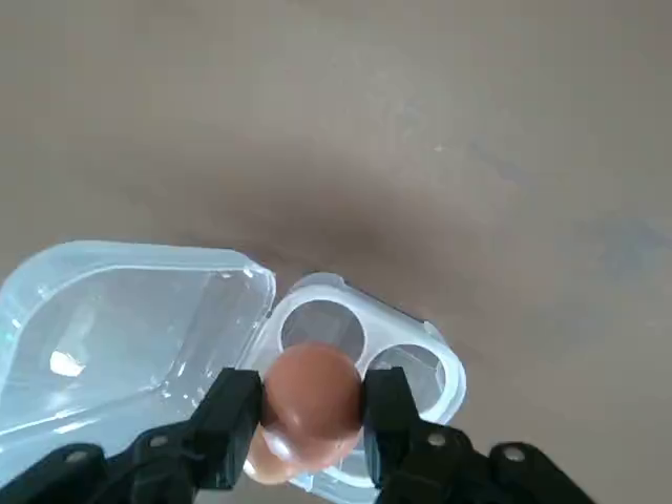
the smooth orange-brown egg seen at column 311, row 400 observed depth - 12.5 cm
measured depth of the point at column 193, row 93 - 20.1 cm
the point at column 237, row 270 depth - 17.7 cm
the point at column 578, row 291 depth estimate - 22.1 cm
